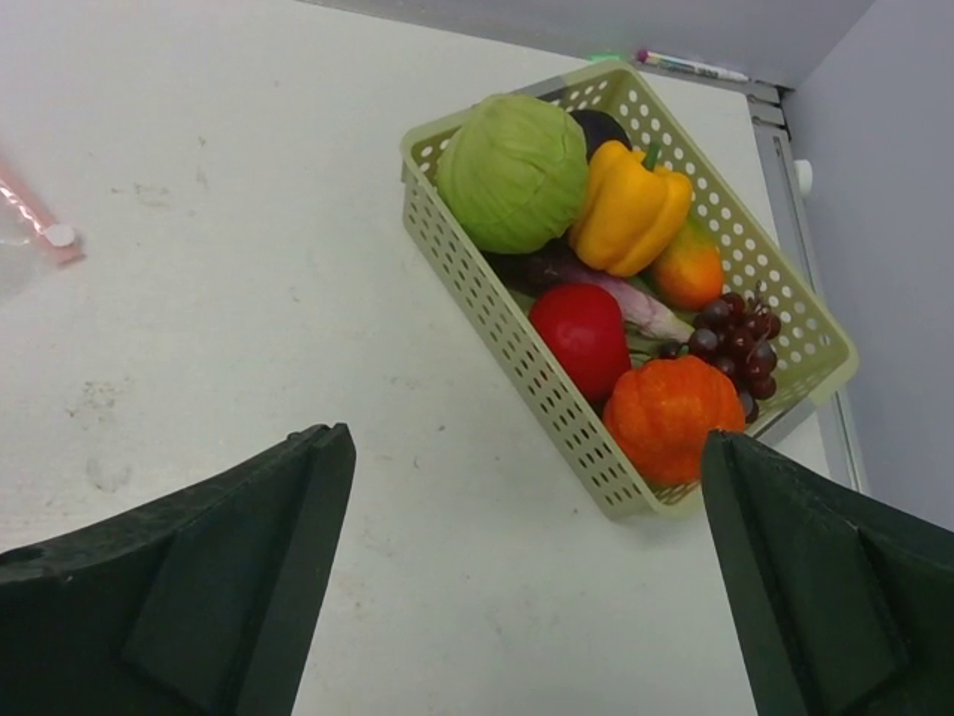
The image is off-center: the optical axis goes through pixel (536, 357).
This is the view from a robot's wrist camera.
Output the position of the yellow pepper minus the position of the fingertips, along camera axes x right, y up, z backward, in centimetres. (6.2, 10.3, -27.4)
